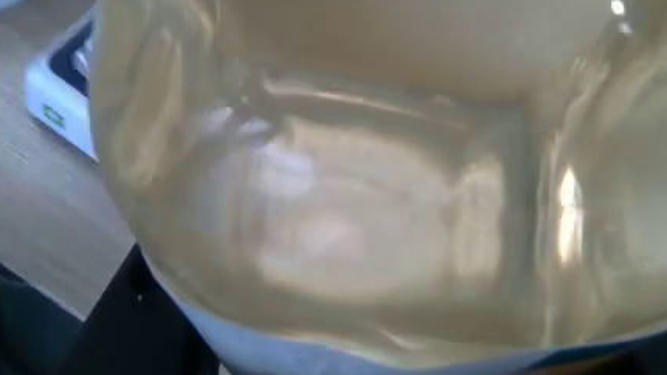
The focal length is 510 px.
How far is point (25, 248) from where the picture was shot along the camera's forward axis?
35.8 cm

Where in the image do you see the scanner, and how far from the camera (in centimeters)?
(62,86), 34.0 centimeters

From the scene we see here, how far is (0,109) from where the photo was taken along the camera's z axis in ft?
1.250

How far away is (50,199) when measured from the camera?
37.4 centimetres

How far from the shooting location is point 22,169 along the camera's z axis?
1.225 ft

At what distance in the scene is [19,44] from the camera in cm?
40.1

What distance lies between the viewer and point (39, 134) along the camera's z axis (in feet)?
1.264

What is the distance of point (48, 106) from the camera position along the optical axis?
1.157 feet
